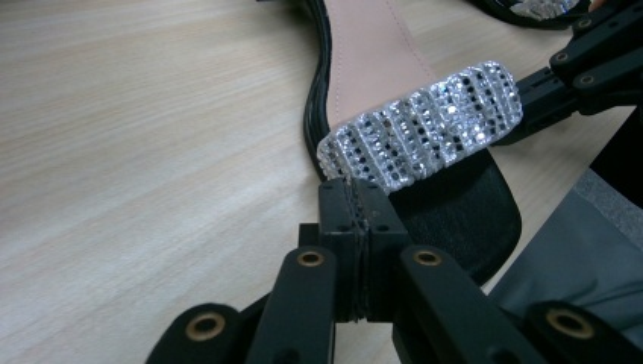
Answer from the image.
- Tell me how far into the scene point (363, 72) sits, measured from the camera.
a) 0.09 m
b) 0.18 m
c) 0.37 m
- b
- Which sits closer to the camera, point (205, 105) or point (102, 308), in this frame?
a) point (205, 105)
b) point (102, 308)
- b
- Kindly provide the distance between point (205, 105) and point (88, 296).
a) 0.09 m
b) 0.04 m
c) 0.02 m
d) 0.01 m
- a
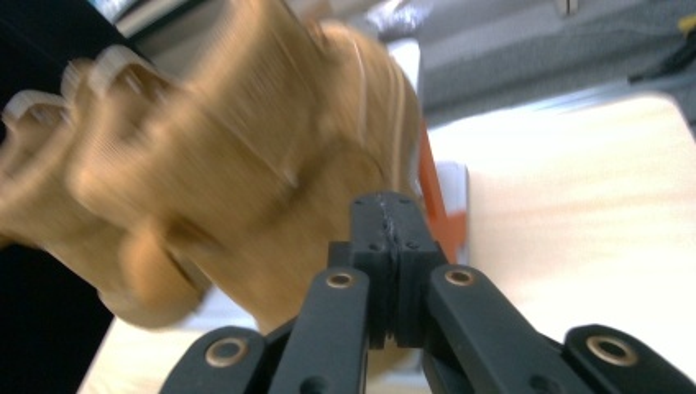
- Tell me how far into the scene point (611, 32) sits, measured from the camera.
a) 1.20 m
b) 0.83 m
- a
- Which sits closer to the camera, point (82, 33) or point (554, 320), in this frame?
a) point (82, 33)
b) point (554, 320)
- b
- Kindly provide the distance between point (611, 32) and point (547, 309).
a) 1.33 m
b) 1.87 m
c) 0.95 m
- a
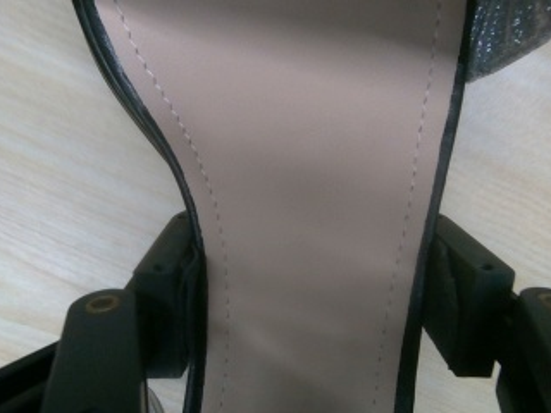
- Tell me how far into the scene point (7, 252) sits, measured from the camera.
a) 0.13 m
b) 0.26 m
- a
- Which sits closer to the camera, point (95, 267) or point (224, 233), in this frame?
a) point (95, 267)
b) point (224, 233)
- b
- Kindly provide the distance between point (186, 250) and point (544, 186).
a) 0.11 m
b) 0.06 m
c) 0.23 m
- a
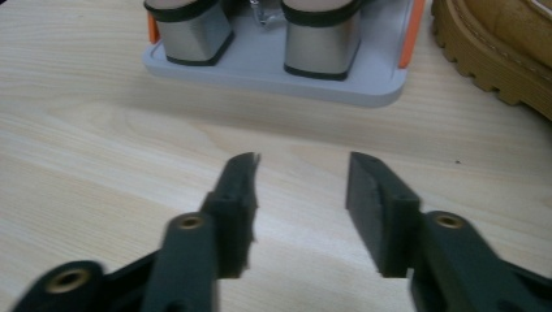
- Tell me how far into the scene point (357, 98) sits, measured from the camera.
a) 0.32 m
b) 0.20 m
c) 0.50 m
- b
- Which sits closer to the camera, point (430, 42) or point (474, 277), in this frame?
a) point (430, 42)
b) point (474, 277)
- b
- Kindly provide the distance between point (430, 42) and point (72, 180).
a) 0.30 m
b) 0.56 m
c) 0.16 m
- a
